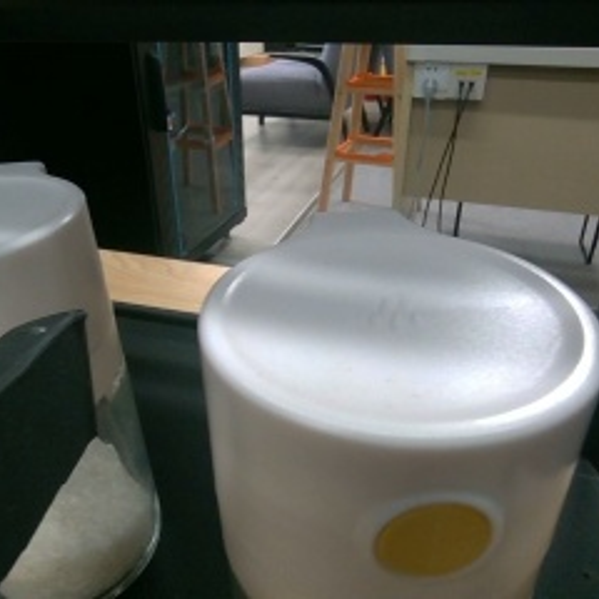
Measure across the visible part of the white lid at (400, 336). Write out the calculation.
Real span ≈ 5.6 cm
Edges: (227, 273), (586, 404)
Apparent span = √((586 − 227)² + (404 − 273)²) = 382 px
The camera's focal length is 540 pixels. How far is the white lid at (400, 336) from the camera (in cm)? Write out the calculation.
Depth = focal length × real span / apparent span = 540 × 5.6 / 382 = 7.9 cm
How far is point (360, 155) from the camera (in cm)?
199.3
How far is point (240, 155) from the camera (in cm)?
205.3
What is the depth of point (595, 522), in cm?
19.6
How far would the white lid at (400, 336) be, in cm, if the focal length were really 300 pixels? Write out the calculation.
Depth = focal length × real span / apparent span = 300 × 5.6 / 382 = 4.4 cm
